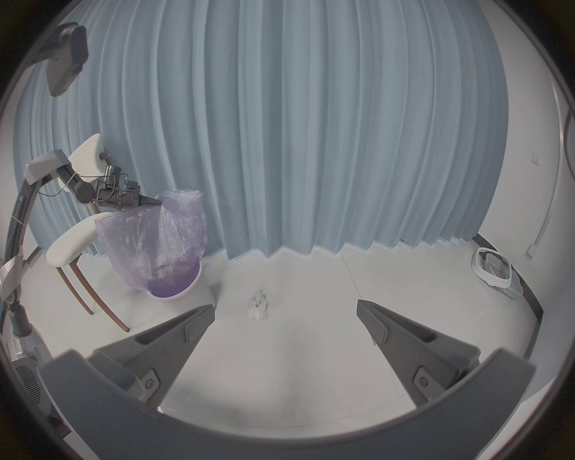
depth reading for the spot at (244, 323): 56 centimeters
the spot at (255, 183)-the spot at (312, 349) closer to camera: the spot at (312, 349)
estimated depth of the spot at (386, 314): 7 centimeters
the spot at (248, 368) z-depth: 41 centimeters
